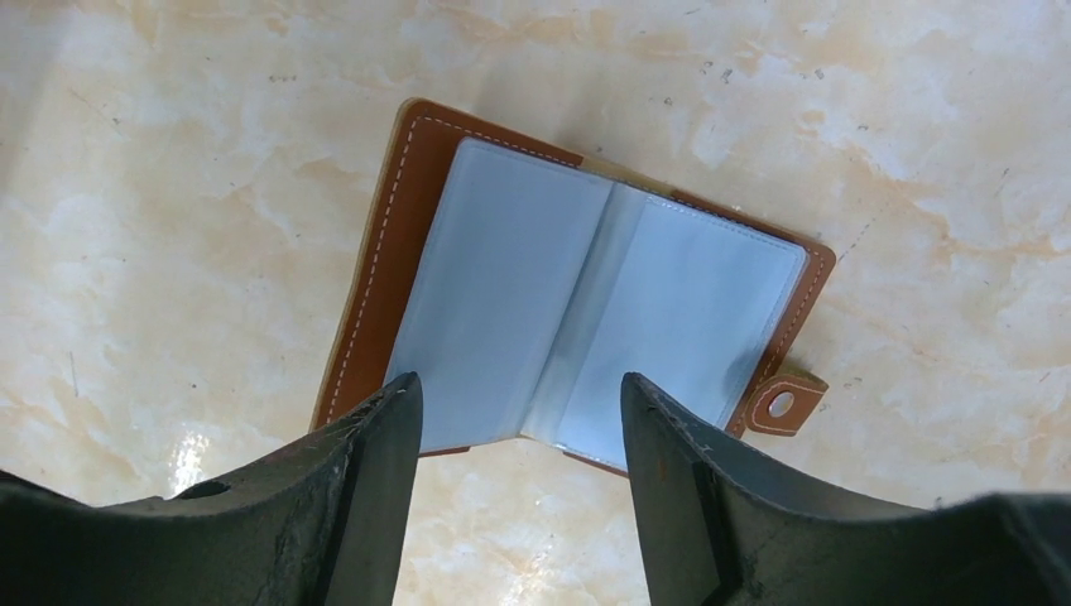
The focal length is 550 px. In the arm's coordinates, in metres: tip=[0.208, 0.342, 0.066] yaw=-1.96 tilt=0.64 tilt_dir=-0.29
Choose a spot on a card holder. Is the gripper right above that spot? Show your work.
Card holder: at (608, 224)
Where the gripper would land: (528, 352)
Error right in the picture ≈ 0.025 m
Error up in the picture ≈ 0.040 m
Picture right, in the arm's axes = (cos(yaw), sin(yaw)) = (cos(-1.96), sin(-1.96)) = (-0.379, -0.925)
Picture up, in the arm's axes = (-sin(yaw), cos(yaw)) = (0.925, -0.379)
Move = error right × picture right + error up × picture up = 0.025 × (-0.379, -0.925) + 0.040 × (0.925, -0.379) = (0.028, -0.038) m
Target = tip + move = (0.208, 0.342) + (0.028, -0.038) = (0.236, 0.304) m
Distance to move = √(0.028² + (-0.038)²) = 0.047 m
Lined up (within 0.02 m)? 0.047 ≥ 0.02, so no
